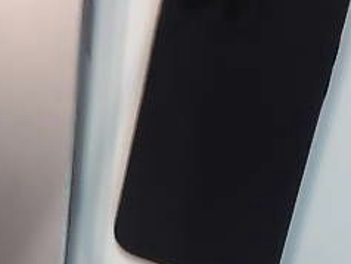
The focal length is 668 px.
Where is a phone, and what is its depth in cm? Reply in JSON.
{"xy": [239, 106], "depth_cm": 29.6}
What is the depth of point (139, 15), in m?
0.31
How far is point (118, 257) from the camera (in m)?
0.33
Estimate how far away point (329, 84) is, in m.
0.29
